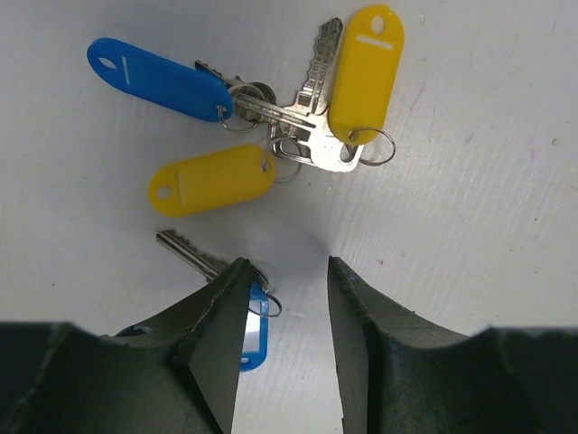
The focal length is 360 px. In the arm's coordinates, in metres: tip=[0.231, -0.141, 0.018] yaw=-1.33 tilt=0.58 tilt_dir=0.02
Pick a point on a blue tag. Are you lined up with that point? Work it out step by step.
Blue tag: at (193, 92)
Spot straight below the gripper: (288, 258)
Error right in the image ≈ -0.034 m
Error up in the image ≈ 0.067 m
Image right, in the arm's axes = (cos(yaw), sin(yaw)) = (cos(-1.33), sin(-1.33)) = (0.238, -0.971)
Image up, in the arm's axes = (-sin(yaw), cos(yaw)) = (0.971, 0.238)
Move = error right × image right + error up × image up = -0.034 × (0.238, -0.971) + 0.067 × (0.971, 0.238) = (0.057, 0.049) m
Target = tip + move = (0.231, -0.141) + (0.057, 0.049) = (0.288, -0.092) m
Distance to move = √(0.057² + 0.049²) = 0.075 m
Lined up (within 0.02 m)? 0.075 ≥ 0.02, so no
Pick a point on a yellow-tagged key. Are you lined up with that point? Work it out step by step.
Yellow-tagged key: at (215, 180)
Spot straight below the gripper: (288, 258)
Error right in the image ≈ -0.028 m
Error up in the image ≈ 0.037 m
Image right, in the arm's axes = (cos(yaw), sin(yaw)) = (cos(-1.33), sin(-1.33)) = (0.238, -0.971)
Image up, in the arm's axes = (-sin(yaw), cos(yaw)) = (0.971, 0.238)
Move = error right × image right + error up × image up = -0.028 × (0.238, -0.971) + 0.037 × (0.971, 0.238) = (0.029, 0.036) m
Target = tip + move = (0.231, -0.141) + (0.029, 0.036) = (0.260, -0.105) m
Distance to move = √(0.029² + 0.036²) = 0.046 m
Lined up (within 0.02 m)? 0.046 ≥ 0.02, so no
